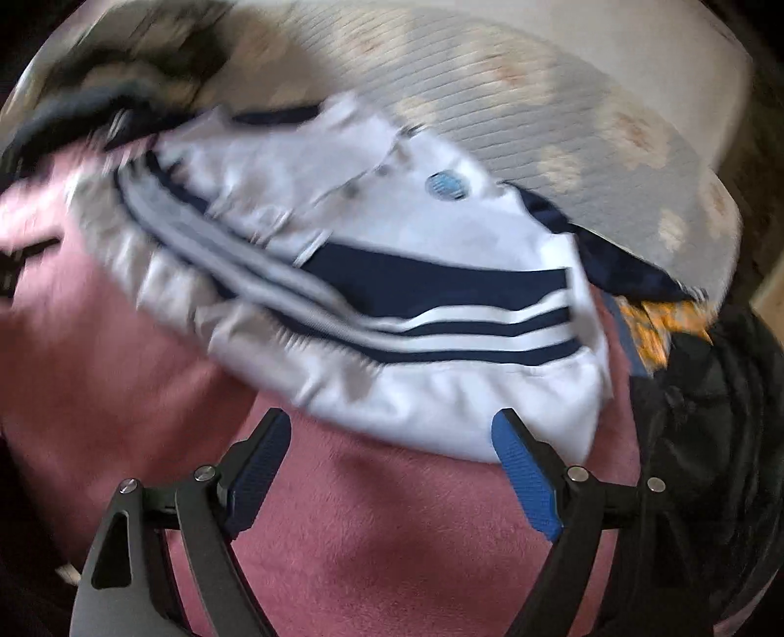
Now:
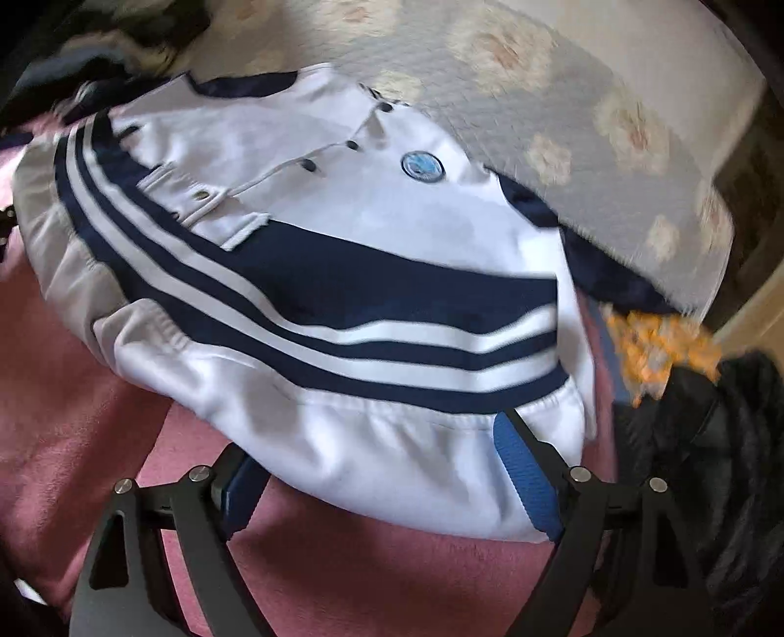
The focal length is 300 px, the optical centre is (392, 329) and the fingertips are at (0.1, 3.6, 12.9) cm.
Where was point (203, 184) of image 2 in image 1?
[267, 208]
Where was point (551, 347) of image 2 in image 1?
[569, 322]
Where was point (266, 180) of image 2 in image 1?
[318, 204]
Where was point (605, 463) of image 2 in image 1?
[625, 424]
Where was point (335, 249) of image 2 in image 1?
[389, 259]
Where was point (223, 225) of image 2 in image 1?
[294, 241]
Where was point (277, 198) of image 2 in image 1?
[331, 220]
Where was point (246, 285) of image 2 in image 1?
[325, 287]
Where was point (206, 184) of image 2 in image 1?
[270, 208]
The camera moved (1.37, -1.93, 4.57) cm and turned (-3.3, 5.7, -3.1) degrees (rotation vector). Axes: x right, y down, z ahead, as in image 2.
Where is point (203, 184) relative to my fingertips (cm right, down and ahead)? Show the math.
Same point in image 1: (267, 208)
Lens distortion: too large to triangulate
Depth ~ 17.0 cm
Right of the camera ~ -13.9 cm
Down from the camera ~ -10.7 cm
Offset = (right, down, depth) - fingertips = (-13.9, -10.7, 17.0) - (0.1, 3.6, 12.9) = (-14.0, -14.3, 4.1) cm
If I closed now, would that point be between the fingertips? no
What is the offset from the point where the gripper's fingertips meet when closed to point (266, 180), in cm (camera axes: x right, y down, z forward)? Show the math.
Same point in image 1: (318, 204)
Lens distortion: too large to triangulate
Depth ~ 21.4 cm
Right of the camera ~ -10.6 cm
Down from the camera ~ -12.6 cm
Offset = (right, down, depth) - fingertips = (-10.6, -12.6, 21.4) - (0.1, 3.6, 12.9) = (-10.7, -16.2, 8.5) cm
If I closed now, would that point be between the fingertips? no
